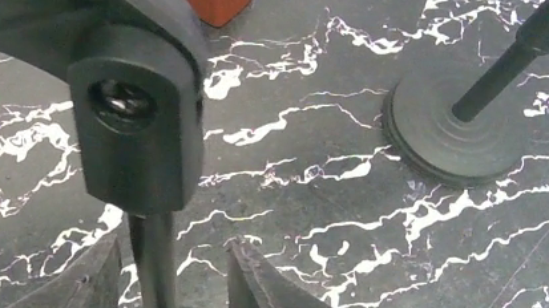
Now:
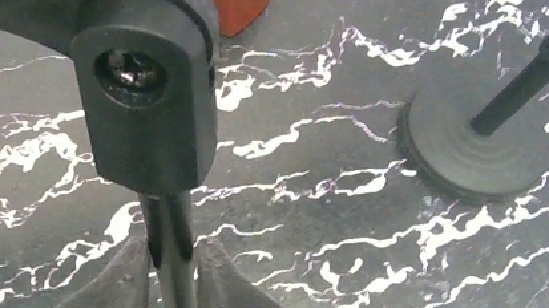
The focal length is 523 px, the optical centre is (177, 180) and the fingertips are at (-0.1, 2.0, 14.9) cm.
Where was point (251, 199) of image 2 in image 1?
[242, 185]
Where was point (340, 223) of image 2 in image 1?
[328, 207]
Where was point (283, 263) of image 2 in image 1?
[273, 247]
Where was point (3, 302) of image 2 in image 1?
out of view
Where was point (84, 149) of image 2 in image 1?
[76, 139]
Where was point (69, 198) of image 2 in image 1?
[63, 187]
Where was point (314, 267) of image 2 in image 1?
[303, 250]
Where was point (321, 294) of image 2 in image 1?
[310, 276]
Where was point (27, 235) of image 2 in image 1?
[22, 224]
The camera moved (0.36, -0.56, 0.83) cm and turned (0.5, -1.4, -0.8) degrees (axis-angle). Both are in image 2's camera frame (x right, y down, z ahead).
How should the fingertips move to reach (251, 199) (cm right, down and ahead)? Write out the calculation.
Match in image 1: (242, 185)
Lens distortion: small
With the camera's turn undone = (242, 185) rotated by (-0.5, 1.4, 0.8) degrees = (255, 191)
Disparity in y = 191 − 199 = -8 px, too small to triangulate
Depth by eye ≈ 38.7 cm
Right of the camera = (x − centre x) × depth ÷ focal length = (251 − 177) × 38.7 ÷ 523 = 5.5 cm
Down from the camera = (y − centre y) × depth ÷ focal length = (199 − 180) × 38.7 ÷ 523 = 1.4 cm
Offset = (right, down, depth) − fingertips = (5.5, 1.4, 38.7) − (-0.1, 2.0, 14.9) = (5.6, -0.6, 23.8) cm
Between the fingers? no
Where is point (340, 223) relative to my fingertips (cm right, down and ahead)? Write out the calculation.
Match in image 1: (328, 207)
Lens distortion: small
With the camera's turn undone = (328, 207) rotated by (-0.5, 1.4, 0.8) degrees = (342, 214)
Disparity in y = 214 − 223 = -9 px, too small to triangulate
Depth by eye ≈ 37.9 cm
Right of the camera = (x − centre x) × depth ÷ focal length = (340 − 177) × 37.9 ÷ 523 = 11.8 cm
Down from the camera = (y − centre y) × depth ÷ focal length = (223 − 180) × 37.9 ÷ 523 = 3.1 cm
Offset = (right, down, depth) − fingertips = (11.8, 3.1, 37.9) − (-0.1, 2.0, 14.9) = (11.9, 1.1, 23.0) cm
Between the fingers? no
